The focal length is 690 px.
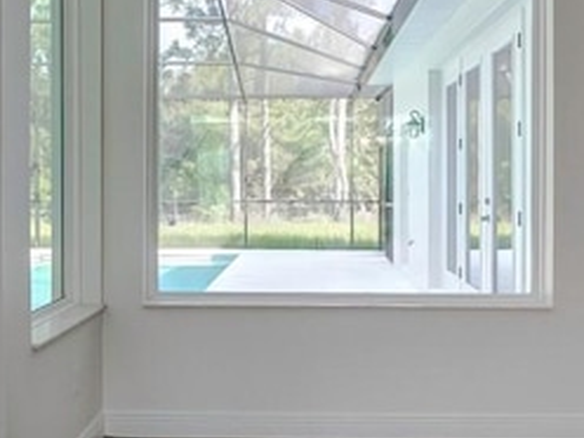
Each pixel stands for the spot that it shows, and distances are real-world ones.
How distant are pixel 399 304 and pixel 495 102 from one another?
1.25 meters

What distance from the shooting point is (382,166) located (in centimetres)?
351

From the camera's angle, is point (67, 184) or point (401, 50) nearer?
point (67, 184)

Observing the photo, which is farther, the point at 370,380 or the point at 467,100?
the point at 467,100

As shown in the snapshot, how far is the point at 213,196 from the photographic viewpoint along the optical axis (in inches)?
133

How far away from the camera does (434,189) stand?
3736 mm

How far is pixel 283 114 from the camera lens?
11.3ft

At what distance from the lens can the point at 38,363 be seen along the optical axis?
8.21 feet

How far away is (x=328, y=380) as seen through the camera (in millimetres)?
3257

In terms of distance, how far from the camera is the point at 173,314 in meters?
3.27

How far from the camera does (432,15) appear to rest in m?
3.79

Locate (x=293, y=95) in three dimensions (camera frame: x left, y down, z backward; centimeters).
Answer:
(-1, -62, -344)

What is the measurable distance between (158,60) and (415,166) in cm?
141

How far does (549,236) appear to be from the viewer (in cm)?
319

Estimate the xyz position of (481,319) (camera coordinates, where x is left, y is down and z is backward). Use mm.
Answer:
(-866, 451, -3212)

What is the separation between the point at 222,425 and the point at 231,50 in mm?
1777

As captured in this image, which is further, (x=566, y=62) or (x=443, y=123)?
(x=443, y=123)

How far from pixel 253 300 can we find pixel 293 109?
3.15 ft

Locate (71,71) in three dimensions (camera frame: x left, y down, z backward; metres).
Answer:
(0.98, -0.66, -3.06)

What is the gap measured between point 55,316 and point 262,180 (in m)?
1.17

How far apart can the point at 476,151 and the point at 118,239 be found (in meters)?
1.97
